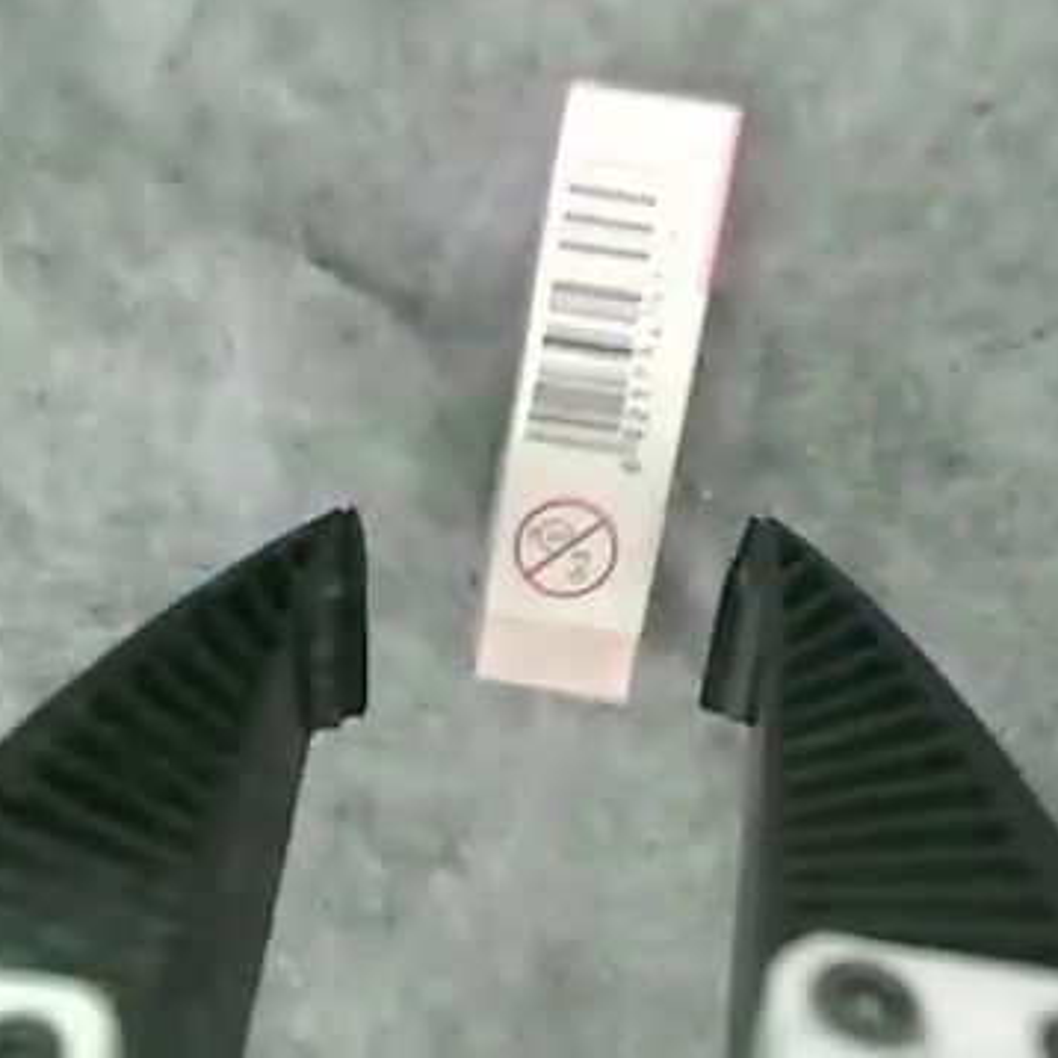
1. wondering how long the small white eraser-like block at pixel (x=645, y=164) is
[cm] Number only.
5.8
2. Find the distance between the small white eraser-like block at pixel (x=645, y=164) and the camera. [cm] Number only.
12.0
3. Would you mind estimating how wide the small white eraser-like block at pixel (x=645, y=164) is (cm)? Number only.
1.6
